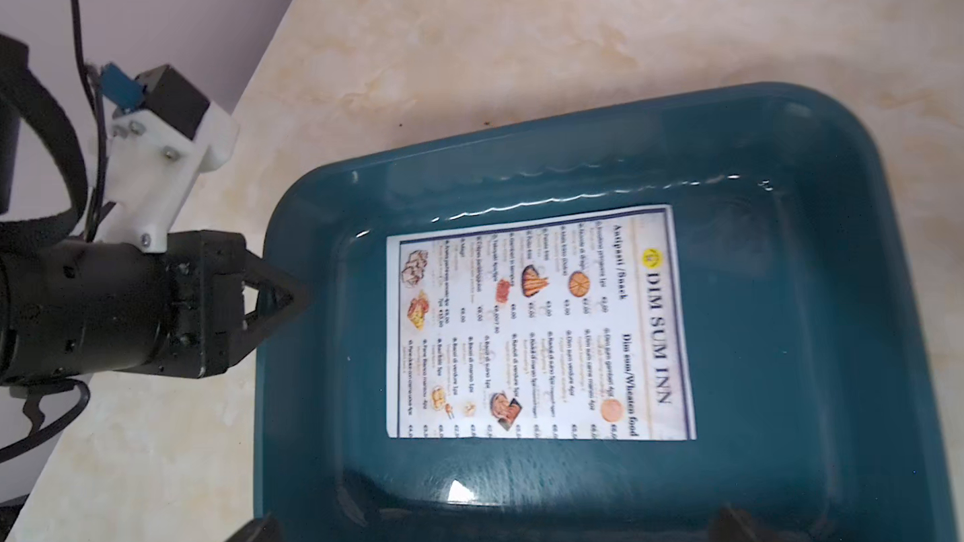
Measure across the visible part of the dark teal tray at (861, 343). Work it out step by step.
Actual size ≈ 36.4 cm
Edges: (256, 392), (927, 356)
Apparent size = √((927 - 256)² + (392 - 356)²) = 672 px
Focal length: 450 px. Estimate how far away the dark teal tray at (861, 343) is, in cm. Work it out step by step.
Distance from the camera = focal length × actual size / apparent size = 450 × 36.4 / 672 = 24.4 cm
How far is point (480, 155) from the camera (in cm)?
30.0
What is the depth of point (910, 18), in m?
0.30
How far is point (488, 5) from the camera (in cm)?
40.8
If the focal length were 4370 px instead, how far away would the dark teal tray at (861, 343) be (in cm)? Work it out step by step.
Distance from the camera = focal length × actual size / apparent size = 4370 × 36.4 / 672 = 236.7 cm
